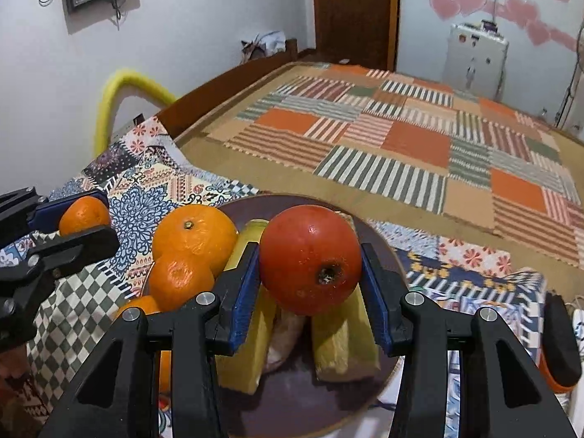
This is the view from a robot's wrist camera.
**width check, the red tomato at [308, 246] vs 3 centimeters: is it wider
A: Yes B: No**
A

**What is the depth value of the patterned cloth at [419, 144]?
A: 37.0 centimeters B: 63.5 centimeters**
B

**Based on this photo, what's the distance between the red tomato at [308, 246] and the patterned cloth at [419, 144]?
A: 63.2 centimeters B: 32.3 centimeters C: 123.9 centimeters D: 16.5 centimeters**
A

